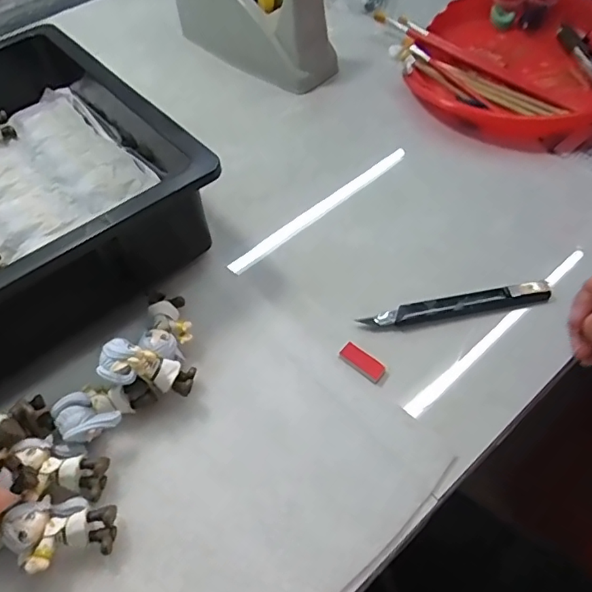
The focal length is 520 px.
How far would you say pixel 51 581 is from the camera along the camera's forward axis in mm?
308

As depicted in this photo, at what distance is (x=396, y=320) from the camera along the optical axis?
0.40 meters

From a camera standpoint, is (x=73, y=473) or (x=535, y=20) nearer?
(x=73, y=473)

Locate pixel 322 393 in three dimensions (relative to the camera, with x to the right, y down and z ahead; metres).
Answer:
(0.018, 0.069, 0.366)

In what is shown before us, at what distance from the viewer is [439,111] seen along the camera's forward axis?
20.56 inches

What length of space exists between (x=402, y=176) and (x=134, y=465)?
318 mm

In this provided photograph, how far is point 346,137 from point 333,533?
370 mm

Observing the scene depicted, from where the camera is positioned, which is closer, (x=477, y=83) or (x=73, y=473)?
(x=73, y=473)

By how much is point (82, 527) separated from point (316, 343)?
0.631 feet

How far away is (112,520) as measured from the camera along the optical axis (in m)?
0.31

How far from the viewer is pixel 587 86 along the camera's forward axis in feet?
1.78

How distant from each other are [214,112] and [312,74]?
11.5 cm

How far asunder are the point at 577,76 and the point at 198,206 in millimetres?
430

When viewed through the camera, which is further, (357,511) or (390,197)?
(390,197)

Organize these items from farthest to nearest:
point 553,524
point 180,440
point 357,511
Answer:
point 553,524 > point 180,440 > point 357,511

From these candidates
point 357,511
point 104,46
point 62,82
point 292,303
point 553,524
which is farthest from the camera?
point 553,524

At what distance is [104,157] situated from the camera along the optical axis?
0.47 metres

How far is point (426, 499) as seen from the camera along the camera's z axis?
0.32 metres

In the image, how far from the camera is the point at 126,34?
0.70 metres

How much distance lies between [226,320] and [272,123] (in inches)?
9.79

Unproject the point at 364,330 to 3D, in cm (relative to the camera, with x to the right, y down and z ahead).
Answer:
(5.3, 2.7, 39.8)

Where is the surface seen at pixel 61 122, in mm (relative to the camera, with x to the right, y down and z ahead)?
(-234, -172, 528)

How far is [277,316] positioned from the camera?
40.9 centimetres
